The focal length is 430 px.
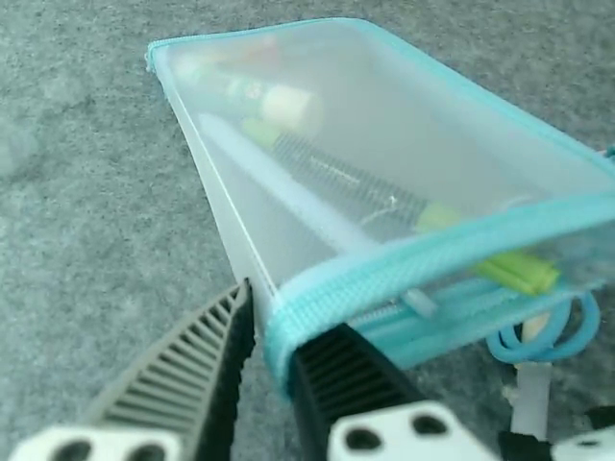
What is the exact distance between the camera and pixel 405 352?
12.5 centimetres

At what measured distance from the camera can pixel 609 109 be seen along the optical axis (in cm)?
25.2

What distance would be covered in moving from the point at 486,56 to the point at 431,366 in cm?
19.5

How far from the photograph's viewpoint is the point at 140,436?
7.2 cm

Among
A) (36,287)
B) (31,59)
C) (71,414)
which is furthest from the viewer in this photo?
(31,59)

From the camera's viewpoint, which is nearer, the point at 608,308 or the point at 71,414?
the point at 71,414

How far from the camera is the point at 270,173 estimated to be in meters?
0.170

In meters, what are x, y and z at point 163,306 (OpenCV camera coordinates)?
(-0.063, 0.033, 0.192)

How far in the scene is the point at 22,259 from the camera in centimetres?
19.9

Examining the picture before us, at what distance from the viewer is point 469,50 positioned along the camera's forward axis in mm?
271

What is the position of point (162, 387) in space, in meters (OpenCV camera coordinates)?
(-0.029, 0.031, 0.087)

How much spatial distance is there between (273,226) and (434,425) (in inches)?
3.32

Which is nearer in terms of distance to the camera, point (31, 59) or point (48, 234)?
point (48, 234)

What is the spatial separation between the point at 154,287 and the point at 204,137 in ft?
0.231

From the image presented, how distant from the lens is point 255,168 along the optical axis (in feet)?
0.561

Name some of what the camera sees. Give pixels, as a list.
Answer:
- pouch (385, 173)

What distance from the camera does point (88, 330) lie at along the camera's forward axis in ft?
0.610

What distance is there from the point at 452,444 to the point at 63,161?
224 mm
